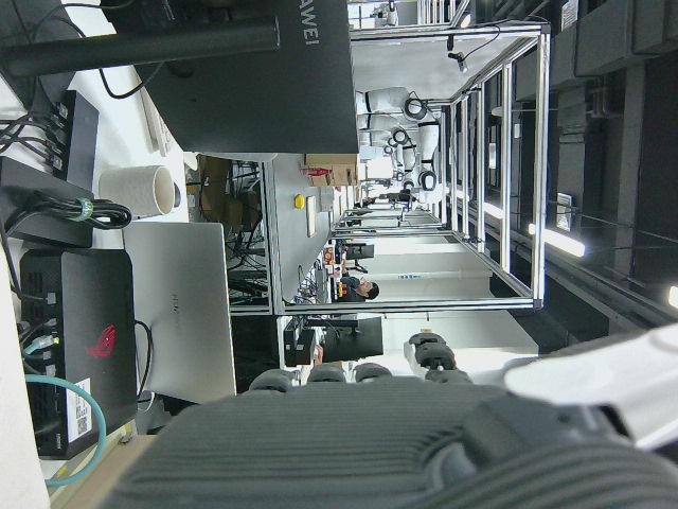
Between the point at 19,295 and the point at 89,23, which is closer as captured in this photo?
the point at 19,295

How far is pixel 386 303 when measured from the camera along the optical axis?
1.879 metres

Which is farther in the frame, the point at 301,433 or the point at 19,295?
the point at 19,295

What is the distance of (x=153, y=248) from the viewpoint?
33.76 inches

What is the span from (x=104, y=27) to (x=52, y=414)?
596mm

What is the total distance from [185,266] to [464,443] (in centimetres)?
81.5

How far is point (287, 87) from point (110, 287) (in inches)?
15.38

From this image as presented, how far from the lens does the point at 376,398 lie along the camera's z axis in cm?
10.2

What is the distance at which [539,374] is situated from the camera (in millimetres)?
119

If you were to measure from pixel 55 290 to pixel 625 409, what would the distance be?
68.0 cm

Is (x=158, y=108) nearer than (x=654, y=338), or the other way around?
(x=654, y=338)

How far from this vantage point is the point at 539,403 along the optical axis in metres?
0.086

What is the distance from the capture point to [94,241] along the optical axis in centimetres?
78.0

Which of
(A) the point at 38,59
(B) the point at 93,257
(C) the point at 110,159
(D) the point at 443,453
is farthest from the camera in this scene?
(C) the point at 110,159

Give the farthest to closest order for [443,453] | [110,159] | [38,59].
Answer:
1. [110,159]
2. [38,59]
3. [443,453]

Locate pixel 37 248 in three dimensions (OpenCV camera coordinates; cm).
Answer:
(-39.6, -1.2, 64.0)

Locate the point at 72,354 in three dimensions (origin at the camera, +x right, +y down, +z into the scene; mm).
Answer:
(-352, 127, 644)

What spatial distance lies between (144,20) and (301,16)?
202mm

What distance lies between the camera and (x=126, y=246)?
857 millimetres

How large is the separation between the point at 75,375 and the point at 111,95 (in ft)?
1.482

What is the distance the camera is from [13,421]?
0.491 metres

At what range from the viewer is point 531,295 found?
186.3 centimetres

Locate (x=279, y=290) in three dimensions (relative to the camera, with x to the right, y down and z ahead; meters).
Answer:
(-0.239, 0.124, 1.918)
